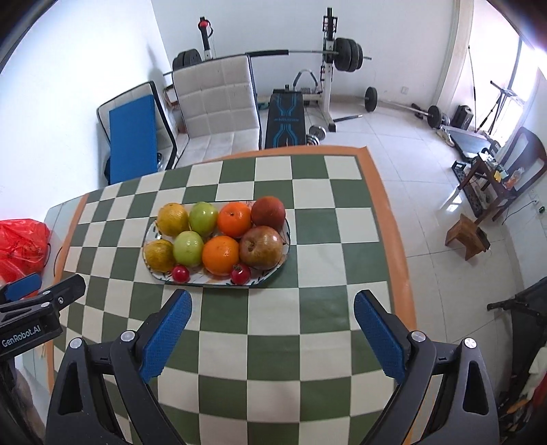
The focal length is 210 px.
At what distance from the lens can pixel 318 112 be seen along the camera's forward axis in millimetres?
1839

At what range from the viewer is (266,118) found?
1717mm

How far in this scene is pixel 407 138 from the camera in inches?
63.39

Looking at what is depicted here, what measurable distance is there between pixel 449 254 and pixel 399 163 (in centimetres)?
83.5

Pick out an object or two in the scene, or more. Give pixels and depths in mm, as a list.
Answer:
- orange (221, 255): 306 mm

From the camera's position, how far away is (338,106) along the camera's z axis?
1.892 m

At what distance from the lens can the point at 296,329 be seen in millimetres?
299

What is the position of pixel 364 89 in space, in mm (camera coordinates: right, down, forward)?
(1025, -1581, 1763)

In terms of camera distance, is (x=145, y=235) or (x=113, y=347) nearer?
(x=113, y=347)

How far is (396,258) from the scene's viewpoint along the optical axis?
335mm

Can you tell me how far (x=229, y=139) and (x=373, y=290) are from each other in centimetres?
97.9

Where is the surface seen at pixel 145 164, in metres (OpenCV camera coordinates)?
(-0.625, -0.337, 0.865)

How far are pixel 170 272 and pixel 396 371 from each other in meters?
0.363

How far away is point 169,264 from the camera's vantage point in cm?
32.0

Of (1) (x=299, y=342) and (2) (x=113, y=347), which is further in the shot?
(1) (x=299, y=342)

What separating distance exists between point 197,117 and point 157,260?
93.6 centimetres

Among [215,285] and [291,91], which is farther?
[291,91]

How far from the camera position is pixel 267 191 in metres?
0.425
